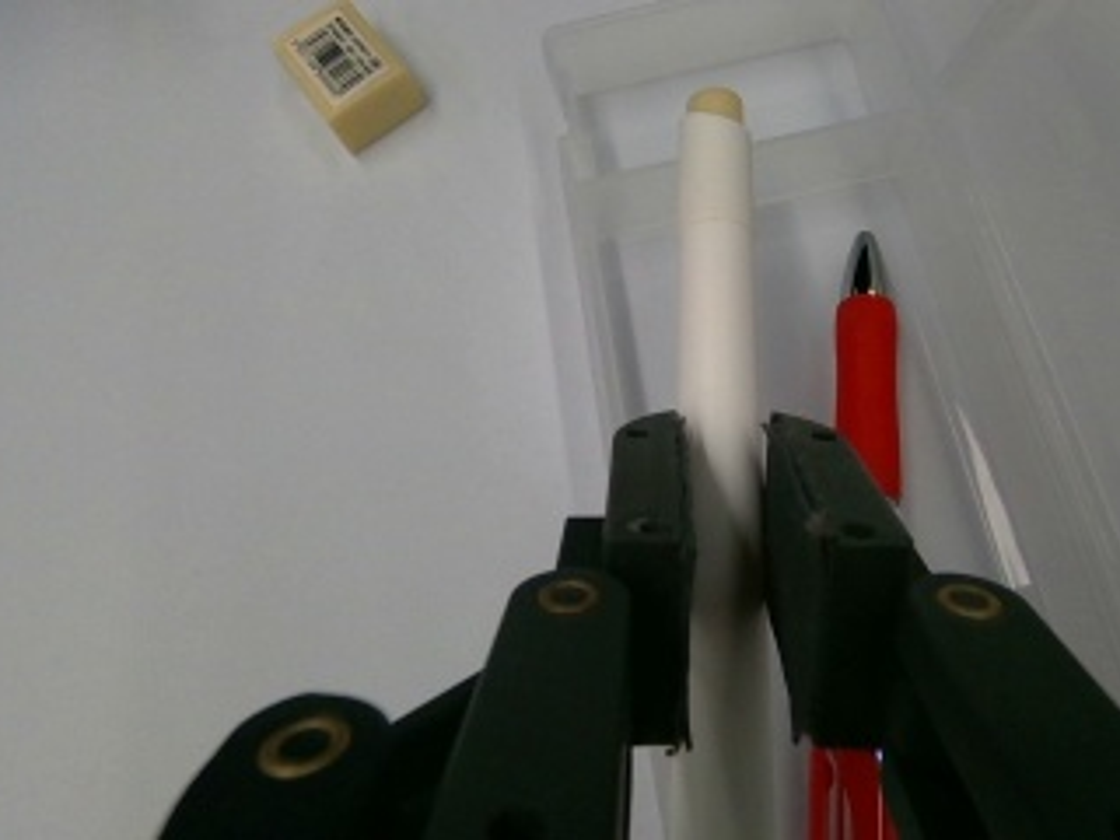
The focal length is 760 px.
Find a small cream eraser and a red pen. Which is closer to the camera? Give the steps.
Small cream eraser: at (351, 75), depth: about 17.4 cm
Red pen: at (845, 806), depth: about 9.5 cm
Depths: 9.5 < 17.4
Closer to the camera: red pen
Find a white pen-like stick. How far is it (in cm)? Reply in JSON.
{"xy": [722, 806], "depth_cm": 7.8}
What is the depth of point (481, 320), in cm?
16.3
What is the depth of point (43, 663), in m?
0.149
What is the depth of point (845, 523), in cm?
7.0
